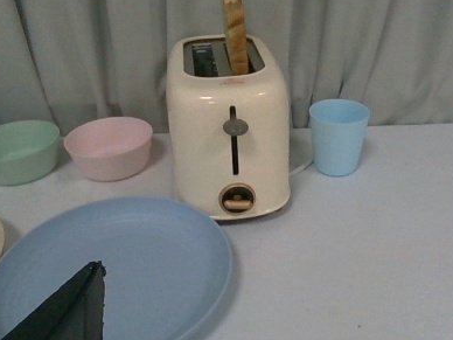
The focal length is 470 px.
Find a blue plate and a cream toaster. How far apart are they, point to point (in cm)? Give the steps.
Blue plate: pixel (165, 256), depth: about 48.9 cm
Cream toaster: pixel (228, 118), depth: about 46.4 cm
Gap across the image: about 15.7 cm
Depth gap = 48.9 - 46.4 = 2.5 cm
Straight-line distance = sqrt(gap across the image^2 + depth gap^2) = sqrt(15.7^2 + 2.5^2) = 15.9 cm
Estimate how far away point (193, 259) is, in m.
0.483
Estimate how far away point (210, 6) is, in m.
0.616
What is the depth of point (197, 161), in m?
0.487
